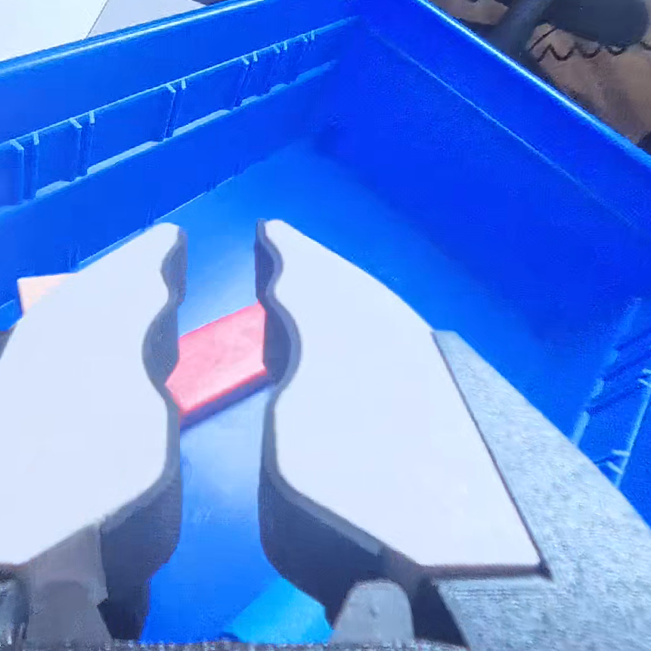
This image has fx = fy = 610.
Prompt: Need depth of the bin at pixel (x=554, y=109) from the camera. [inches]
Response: 11.7 in

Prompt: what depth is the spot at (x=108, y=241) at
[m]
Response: 0.256 m

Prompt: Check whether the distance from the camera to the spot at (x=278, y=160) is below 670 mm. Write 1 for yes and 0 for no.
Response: 1

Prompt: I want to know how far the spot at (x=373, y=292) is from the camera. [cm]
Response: 10.7 cm

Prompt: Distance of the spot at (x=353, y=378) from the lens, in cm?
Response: 8.9 cm

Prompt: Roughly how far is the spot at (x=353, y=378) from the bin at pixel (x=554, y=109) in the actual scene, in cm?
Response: 25.4 cm

